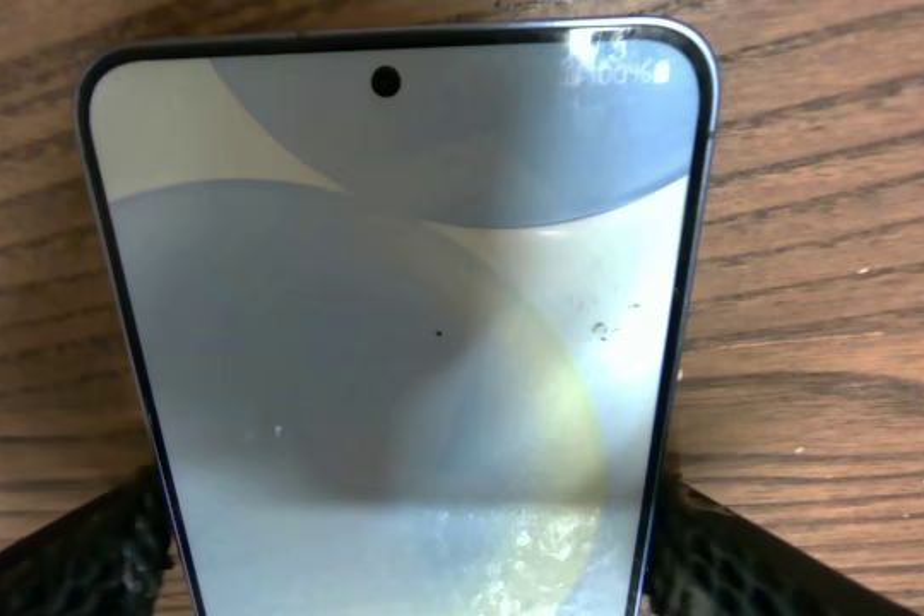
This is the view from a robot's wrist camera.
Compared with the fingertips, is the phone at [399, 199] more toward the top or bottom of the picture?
top
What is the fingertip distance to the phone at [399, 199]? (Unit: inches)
~2.1 inches
